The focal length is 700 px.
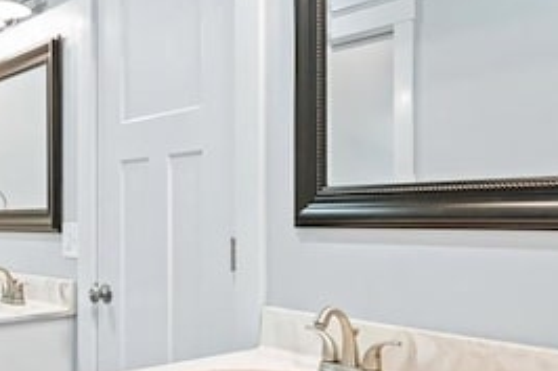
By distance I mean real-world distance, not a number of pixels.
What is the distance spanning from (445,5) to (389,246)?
50cm

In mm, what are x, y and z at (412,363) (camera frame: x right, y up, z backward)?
(262, -361, -1435)

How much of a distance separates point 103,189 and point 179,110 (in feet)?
1.49

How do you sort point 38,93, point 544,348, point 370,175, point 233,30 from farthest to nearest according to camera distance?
point 38,93 > point 233,30 > point 370,175 > point 544,348

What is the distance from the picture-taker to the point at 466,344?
1362 millimetres

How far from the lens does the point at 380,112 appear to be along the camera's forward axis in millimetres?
1562

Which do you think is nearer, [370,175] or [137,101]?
[370,175]

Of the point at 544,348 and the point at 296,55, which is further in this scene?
the point at 296,55

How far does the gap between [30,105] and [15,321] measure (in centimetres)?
91

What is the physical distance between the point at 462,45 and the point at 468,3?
0.08m

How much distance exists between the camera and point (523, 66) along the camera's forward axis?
1.36m

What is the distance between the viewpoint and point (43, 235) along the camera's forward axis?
2.60 m

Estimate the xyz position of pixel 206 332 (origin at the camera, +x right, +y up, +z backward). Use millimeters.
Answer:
(-204, -409, -1910)

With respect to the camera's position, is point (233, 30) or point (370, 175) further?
point (233, 30)

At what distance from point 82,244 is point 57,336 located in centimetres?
34

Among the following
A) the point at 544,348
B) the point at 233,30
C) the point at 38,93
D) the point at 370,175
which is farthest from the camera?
the point at 38,93

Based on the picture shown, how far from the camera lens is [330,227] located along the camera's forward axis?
1.62 m

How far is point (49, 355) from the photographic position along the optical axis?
230 centimetres

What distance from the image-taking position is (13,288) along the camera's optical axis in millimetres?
2567

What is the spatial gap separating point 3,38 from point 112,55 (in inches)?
34.4

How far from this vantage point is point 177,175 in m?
2.03

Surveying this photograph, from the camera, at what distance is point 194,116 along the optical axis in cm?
198

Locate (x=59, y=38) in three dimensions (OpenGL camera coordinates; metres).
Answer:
(-0.81, 0.54, -2.53)
